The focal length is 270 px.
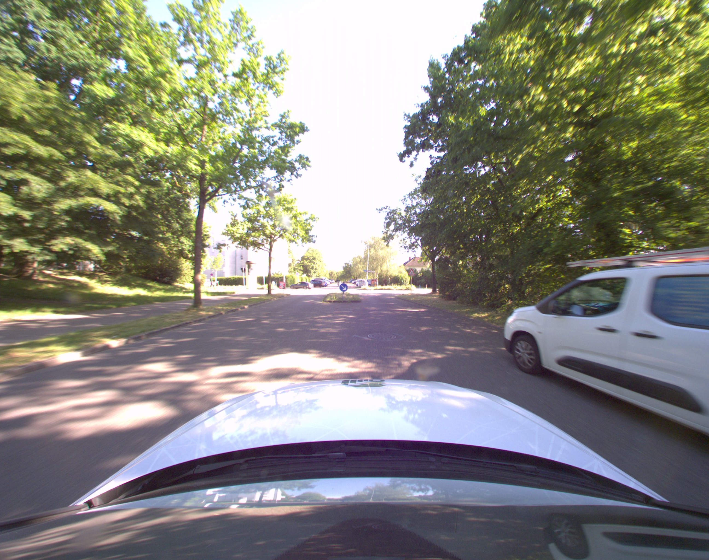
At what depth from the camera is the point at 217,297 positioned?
23.1 m

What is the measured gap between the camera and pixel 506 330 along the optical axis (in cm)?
505

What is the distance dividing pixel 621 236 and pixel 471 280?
7.99 meters

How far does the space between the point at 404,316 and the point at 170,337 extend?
8.37m

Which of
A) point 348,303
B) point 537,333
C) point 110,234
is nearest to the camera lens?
point 537,333

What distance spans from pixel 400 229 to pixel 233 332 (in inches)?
820

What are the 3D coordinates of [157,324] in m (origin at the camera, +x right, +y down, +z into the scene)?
(-6.73, 1.52, 8.83)

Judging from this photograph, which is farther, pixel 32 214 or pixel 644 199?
pixel 32 214

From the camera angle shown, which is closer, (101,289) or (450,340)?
(450,340)

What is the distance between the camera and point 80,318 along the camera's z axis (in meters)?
10.1

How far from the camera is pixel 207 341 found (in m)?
6.97

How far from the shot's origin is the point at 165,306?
1483 centimetres

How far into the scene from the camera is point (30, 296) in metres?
13.4

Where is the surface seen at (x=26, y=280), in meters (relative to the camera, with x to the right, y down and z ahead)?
(-20.61, 0.15, 16.41)

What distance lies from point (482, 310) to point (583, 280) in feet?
30.0

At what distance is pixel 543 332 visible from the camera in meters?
4.13

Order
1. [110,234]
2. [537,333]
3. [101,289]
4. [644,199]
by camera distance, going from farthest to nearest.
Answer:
[101,289] > [110,234] > [644,199] > [537,333]

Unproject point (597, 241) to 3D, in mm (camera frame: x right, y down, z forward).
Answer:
(7123, -1093, 7926)

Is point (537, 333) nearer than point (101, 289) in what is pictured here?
Yes

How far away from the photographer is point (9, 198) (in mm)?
7626

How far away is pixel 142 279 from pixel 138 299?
12087mm

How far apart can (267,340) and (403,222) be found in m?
21.6

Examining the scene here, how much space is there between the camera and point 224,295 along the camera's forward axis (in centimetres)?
2449
